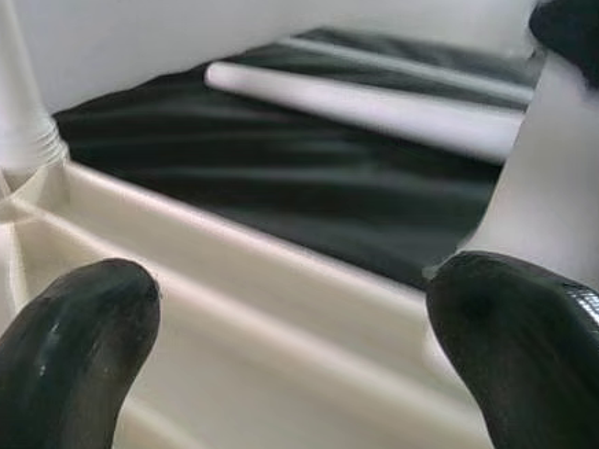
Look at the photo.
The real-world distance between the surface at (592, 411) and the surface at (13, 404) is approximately 6 centimeters.
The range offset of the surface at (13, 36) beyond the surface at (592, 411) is 26 centimeters.
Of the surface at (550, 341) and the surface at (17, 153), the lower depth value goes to the surface at (550, 341).
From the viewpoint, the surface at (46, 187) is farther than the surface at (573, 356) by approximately 28 centimeters.
